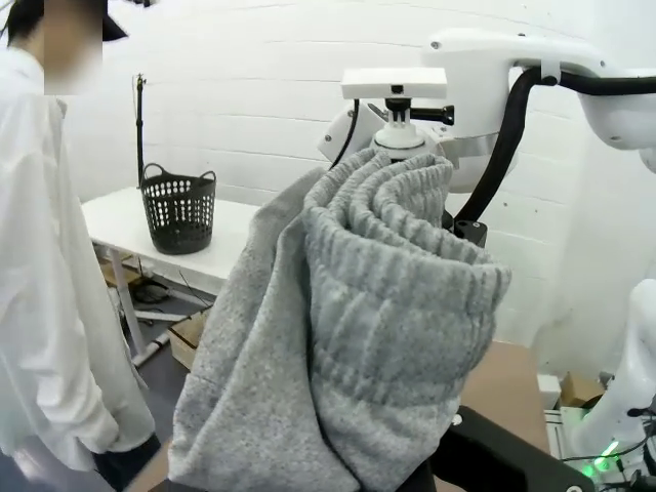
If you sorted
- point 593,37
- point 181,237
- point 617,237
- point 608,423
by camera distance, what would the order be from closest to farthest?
point 608,423 → point 181,237 → point 593,37 → point 617,237

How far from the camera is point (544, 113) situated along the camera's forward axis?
139.0 cm

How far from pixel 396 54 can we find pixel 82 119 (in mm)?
2077

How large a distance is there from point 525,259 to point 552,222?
0.747 feet

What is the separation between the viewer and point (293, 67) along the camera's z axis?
1.607m

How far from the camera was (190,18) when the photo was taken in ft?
5.331

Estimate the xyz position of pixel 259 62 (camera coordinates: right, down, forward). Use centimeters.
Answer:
(-32.4, -92.5, 163.6)

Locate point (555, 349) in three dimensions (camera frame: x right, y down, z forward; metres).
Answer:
(1.232, 0.528, 1.681)

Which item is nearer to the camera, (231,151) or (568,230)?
(568,230)

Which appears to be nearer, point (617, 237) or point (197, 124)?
point (617, 237)

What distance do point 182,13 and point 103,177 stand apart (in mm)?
1208

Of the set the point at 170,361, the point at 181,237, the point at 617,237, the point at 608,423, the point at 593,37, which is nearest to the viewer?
the point at 608,423

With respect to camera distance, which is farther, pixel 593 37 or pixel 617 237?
pixel 617 237

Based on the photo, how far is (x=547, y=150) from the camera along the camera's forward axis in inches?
56.58

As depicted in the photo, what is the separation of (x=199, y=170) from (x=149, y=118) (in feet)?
1.564

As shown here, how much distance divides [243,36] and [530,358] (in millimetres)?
1805

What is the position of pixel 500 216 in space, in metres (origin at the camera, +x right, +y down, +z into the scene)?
(0.820, -0.160, 1.606)

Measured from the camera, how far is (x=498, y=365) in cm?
68.8

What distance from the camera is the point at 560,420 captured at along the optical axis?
0.699 metres

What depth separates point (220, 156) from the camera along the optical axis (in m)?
1.857

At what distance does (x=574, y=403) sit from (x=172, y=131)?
2.465 m

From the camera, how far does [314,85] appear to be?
161.7 centimetres

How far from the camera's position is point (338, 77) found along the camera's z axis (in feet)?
5.175
